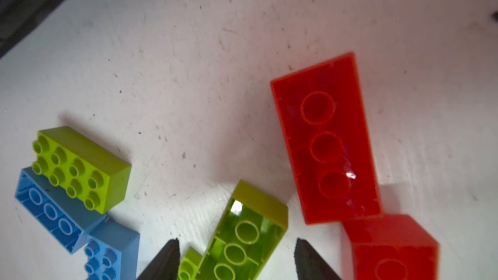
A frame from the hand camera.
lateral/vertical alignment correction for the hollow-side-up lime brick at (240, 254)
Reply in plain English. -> Adjust 0.4 centimetres to the right and 1.4 centimetres down.
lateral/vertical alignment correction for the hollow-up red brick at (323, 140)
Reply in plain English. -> Adjust 3.8 centimetres to the right and 5.2 centimetres up.
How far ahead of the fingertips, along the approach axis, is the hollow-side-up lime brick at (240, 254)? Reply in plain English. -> The hollow-side-up lime brick at (240, 254): 0.7 centimetres.
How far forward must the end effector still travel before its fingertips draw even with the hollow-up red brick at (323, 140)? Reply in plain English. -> 1.0 centimetres more.
